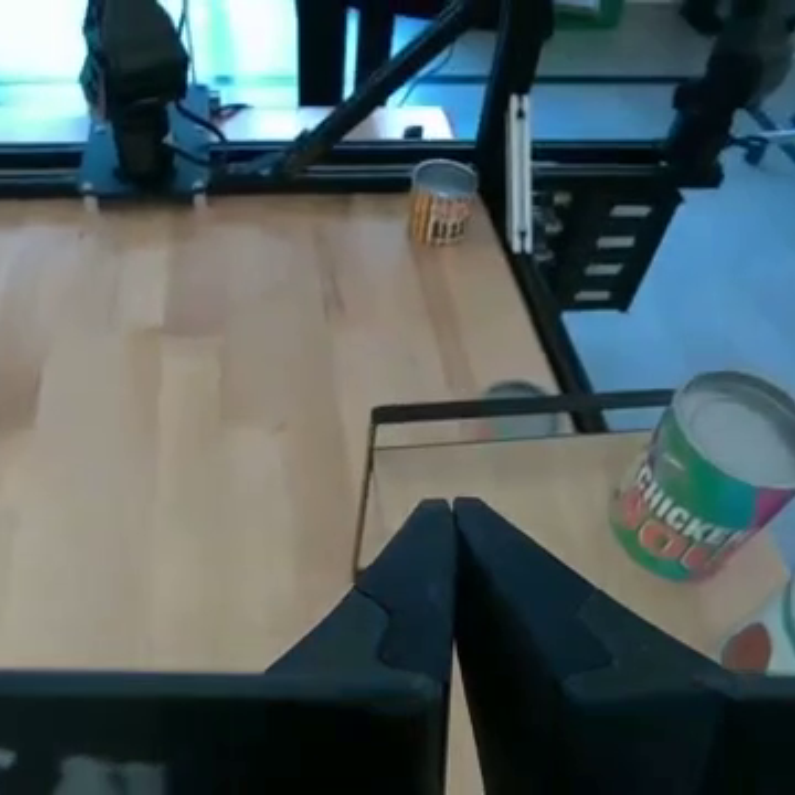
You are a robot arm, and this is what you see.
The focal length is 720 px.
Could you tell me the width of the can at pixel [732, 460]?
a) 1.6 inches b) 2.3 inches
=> b) 2.3 inches
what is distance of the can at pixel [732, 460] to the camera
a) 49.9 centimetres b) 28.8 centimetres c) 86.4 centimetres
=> b) 28.8 centimetres
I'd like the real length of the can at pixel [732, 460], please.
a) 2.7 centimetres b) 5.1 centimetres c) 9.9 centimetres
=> c) 9.9 centimetres
